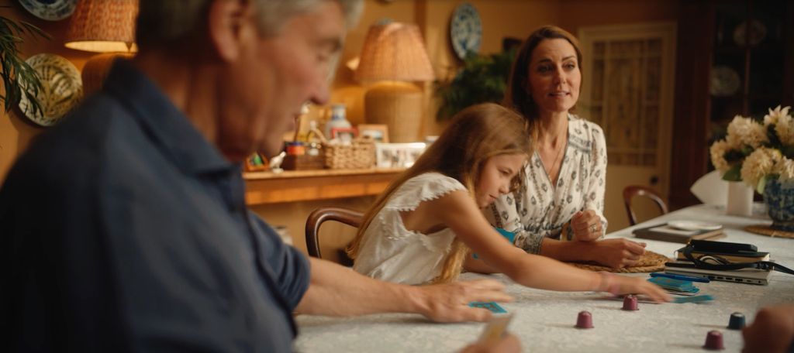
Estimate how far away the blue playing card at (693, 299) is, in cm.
144.0
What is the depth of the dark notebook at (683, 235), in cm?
230.7
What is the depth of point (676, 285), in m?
1.51
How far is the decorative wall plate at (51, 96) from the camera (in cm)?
291.4
